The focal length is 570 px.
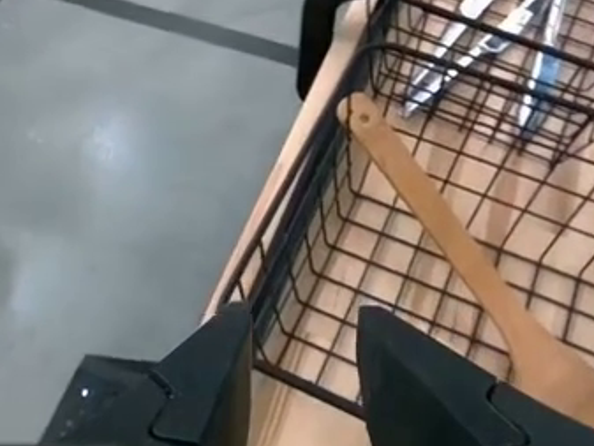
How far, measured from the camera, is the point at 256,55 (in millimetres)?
1686

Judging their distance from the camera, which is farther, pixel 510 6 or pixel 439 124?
pixel 510 6

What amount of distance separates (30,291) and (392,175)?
116.3 cm

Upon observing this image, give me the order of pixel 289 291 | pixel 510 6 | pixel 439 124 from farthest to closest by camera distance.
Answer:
pixel 510 6
pixel 439 124
pixel 289 291

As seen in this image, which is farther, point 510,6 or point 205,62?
point 205,62

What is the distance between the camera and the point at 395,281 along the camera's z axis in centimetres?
42.0

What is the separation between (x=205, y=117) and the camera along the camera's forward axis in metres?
1.57

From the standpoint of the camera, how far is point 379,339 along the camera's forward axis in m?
0.09

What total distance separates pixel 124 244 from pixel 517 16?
105.9 centimetres

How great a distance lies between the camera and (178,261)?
4.439ft

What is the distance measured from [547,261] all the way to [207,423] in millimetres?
419

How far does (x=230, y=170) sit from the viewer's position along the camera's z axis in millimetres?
1486

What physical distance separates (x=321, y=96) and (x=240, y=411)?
0.44 meters

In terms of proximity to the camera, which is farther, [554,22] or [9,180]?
[9,180]

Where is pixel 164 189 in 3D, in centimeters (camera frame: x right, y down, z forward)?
(-34.0, -8.5, 144.9)

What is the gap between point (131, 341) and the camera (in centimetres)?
125.6

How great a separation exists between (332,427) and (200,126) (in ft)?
4.21

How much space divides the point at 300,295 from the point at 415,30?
0.29 m

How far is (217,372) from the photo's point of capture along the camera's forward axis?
75 mm

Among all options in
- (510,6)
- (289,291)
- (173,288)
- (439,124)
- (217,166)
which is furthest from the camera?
(217,166)

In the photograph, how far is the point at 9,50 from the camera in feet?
5.46

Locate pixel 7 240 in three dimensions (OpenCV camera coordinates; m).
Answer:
(-0.716, 0.043, 1.362)

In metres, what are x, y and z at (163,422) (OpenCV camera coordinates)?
(-0.015, 0.022, 0.062)
